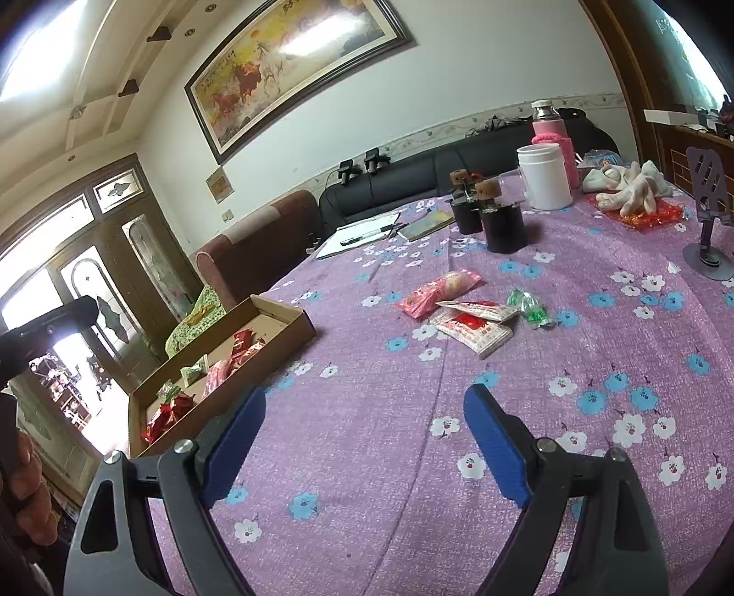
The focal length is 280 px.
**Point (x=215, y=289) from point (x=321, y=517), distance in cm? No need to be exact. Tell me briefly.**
Roughly 152 cm in a straight line.

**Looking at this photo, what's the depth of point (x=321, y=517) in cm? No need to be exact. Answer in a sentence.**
It's 15 cm away.

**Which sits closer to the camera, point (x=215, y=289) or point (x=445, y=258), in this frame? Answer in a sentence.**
Pretty sure it's point (x=445, y=258).

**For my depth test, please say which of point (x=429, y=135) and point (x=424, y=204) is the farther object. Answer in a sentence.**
The more distant is point (x=429, y=135).

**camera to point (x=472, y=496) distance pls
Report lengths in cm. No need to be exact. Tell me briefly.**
Looks like 13 cm.

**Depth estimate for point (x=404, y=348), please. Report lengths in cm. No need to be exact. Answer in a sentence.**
Point (x=404, y=348) sits about 27 cm away.

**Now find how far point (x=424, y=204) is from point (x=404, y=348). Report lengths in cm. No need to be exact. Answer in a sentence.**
I get 50 cm.

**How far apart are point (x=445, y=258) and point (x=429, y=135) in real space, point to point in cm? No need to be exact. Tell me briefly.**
Roughly 148 cm.

